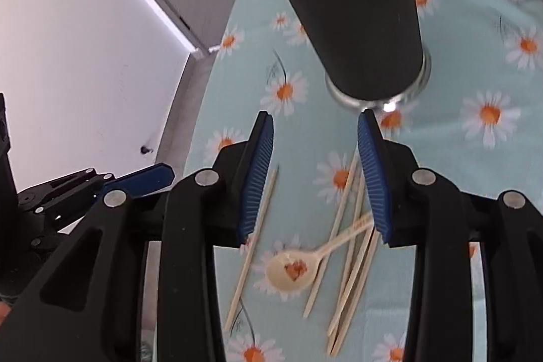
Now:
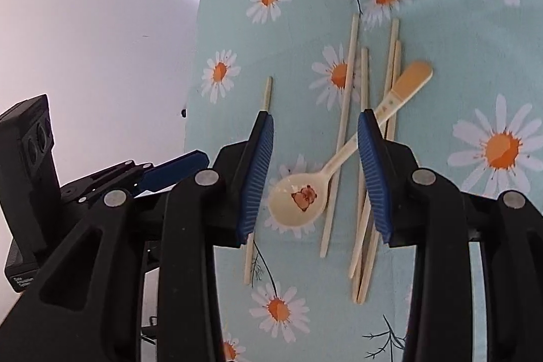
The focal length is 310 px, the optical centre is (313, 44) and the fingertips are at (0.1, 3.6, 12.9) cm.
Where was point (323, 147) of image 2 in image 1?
[317, 232]
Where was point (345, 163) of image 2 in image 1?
[336, 249]
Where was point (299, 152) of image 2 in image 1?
[295, 232]
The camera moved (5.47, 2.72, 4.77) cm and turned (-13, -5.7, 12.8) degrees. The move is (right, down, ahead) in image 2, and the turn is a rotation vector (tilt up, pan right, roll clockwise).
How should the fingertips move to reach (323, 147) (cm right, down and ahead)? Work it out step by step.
In image 1: (317, 232)
Lens distortion: too large to triangulate
Estimated depth: about 22.8 cm
Right of the camera: about 0.7 cm
Down from the camera: about 7.9 cm
From the fingertips = (right, down, depth) - fingertips = (0.7, 7.9, 22.8) - (0.1, 3.6, 12.9) = (0.6, 4.3, 9.9) cm
Is that point where the fingertips would close? no
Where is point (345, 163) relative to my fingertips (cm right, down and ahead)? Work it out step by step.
In image 1: (336, 249)
Lens distortion: too large to triangulate
Estimated depth: about 21.3 cm
Right of the camera: about 2.4 cm
Down from the camera: about 8.7 cm
From the fingertips = (right, down, depth) - fingertips = (2.4, 8.7, 21.3) - (0.1, 3.6, 12.9) = (2.3, 5.1, 8.4) cm
Is that point where the fingertips would close? no
